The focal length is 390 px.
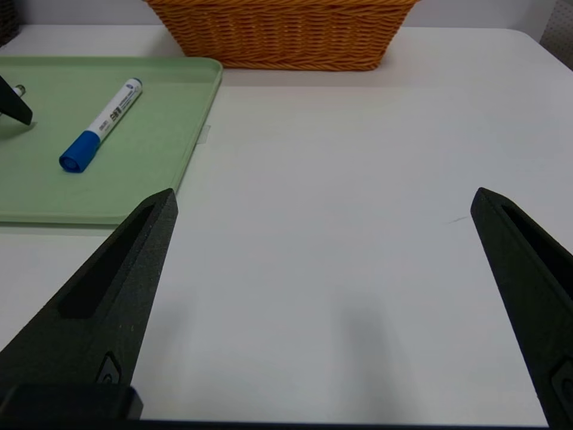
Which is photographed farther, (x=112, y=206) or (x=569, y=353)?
(x=112, y=206)

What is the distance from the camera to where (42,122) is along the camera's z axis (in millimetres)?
361

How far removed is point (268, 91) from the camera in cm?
40.4

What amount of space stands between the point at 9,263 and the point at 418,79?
1.333 ft

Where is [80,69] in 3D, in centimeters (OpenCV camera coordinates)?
(-23.7, -16.8, 44.6)

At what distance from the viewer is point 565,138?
33.6 cm

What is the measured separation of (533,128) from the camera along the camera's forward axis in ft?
1.147

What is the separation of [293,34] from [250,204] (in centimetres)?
22.5

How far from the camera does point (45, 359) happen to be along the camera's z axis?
6.4 centimetres

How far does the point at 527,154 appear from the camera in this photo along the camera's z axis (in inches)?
12.54

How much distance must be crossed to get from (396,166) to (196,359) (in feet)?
0.680

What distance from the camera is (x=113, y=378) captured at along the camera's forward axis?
0.076 metres

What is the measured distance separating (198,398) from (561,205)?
271mm

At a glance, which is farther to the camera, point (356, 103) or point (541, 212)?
point (356, 103)

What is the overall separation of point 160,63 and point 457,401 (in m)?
0.433

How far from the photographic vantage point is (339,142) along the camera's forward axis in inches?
13.18

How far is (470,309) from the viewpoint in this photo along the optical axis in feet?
0.696

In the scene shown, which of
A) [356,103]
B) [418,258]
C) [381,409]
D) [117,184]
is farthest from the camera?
[356,103]

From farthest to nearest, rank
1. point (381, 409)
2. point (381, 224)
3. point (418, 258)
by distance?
1. point (381, 224)
2. point (418, 258)
3. point (381, 409)

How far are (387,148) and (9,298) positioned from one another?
28.5 cm

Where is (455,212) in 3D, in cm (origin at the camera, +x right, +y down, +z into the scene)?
(11.8, -0.1, 26.9)

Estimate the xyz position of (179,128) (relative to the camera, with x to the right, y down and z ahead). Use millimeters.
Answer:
(-96, -78, 350)
